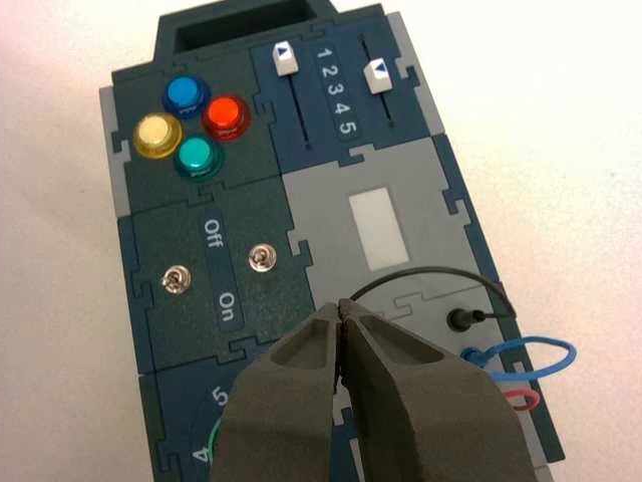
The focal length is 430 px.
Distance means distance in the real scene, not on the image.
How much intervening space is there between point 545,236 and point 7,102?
0.494 meters

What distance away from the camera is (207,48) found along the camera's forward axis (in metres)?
0.296

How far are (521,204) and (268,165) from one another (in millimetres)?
211

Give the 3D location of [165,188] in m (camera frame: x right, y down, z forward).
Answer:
(-0.101, -0.034, 0.273)

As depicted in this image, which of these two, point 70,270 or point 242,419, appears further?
point 70,270

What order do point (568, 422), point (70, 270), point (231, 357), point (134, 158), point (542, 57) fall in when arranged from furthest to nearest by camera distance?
point (542, 57), point (70, 270), point (568, 422), point (134, 158), point (231, 357)

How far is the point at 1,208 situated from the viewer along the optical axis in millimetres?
367

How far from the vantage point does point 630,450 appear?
0.986 feet

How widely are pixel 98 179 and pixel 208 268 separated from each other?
18.3 cm

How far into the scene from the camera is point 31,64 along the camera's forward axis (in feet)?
1.324

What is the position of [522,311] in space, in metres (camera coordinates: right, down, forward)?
(0.154, 0.054, 0.327)

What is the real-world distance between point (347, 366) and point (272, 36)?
25.2 cm

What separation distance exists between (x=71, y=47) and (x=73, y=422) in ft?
1.119

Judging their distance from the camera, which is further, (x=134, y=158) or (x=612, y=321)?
(x=612, y=321)

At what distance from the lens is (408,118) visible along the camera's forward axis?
277 millimetres

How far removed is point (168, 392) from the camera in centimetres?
24.2

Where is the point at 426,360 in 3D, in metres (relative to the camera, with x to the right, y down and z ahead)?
(0.023, 0.026, 0.091)

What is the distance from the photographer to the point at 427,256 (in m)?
0.255

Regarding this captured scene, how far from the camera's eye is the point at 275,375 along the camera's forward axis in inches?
3.27

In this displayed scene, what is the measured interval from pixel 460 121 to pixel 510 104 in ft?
0.150

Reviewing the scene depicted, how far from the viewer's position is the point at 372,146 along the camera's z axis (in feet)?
0.897

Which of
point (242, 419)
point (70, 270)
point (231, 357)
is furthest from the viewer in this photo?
point (70, 270)
